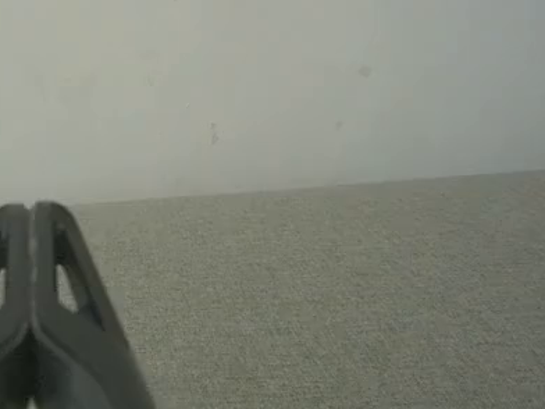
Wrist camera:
less depth (the surface at (512, 180) vs the surface at (371, 114)) ... surface at (512, 180)
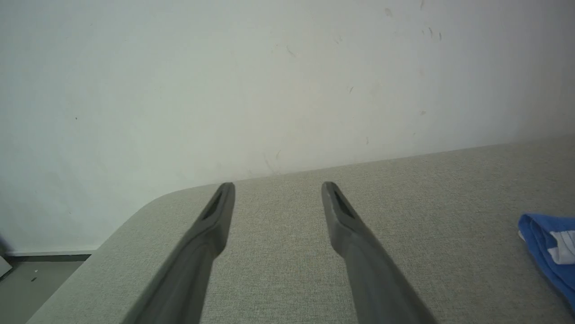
less depth (the surface at (53, 19) vs the surface at (462, 235)) ... surface at (462, 235)
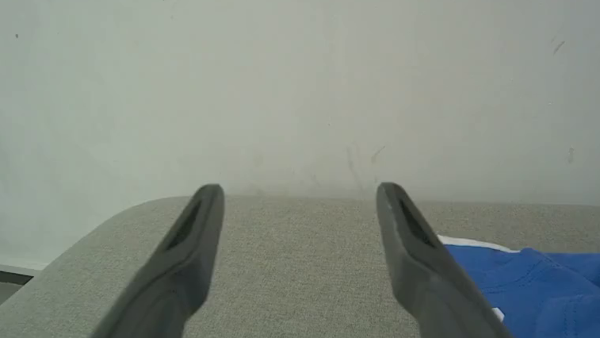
less depth (the surface at (391, 162) vs the surface at (112, 211)) ... surface at (391, 162)
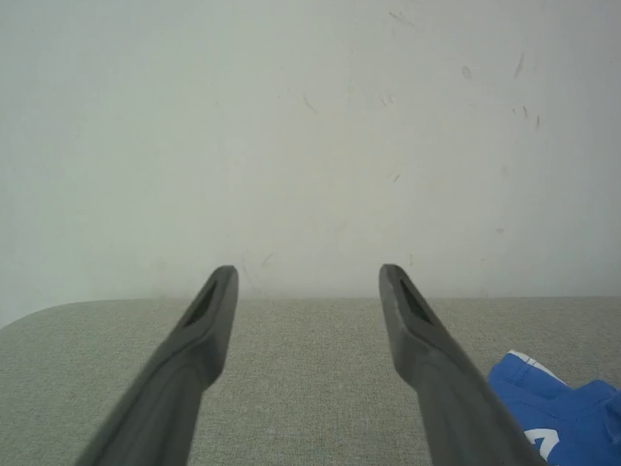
less depth (the surface at (515, 81) vs the surface at (30, 108)) ... surface at (515, 81)
